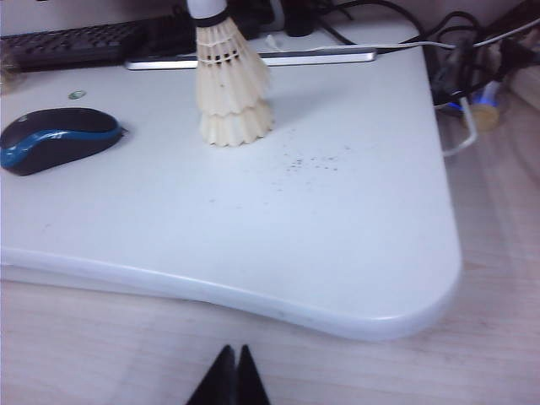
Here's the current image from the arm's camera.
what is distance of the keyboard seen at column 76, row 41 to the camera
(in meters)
Roughly 0.522 meters.
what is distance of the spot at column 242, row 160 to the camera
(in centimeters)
It's roughly 29.0 centimeters from the lens.
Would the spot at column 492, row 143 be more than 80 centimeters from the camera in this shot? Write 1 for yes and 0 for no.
0
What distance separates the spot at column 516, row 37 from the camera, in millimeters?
Estimated at 422 millimeters.
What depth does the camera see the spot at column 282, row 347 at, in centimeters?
I'd say 23.2 centimeters.
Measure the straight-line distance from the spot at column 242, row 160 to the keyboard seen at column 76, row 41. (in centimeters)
About 38.5 centimeters apart.
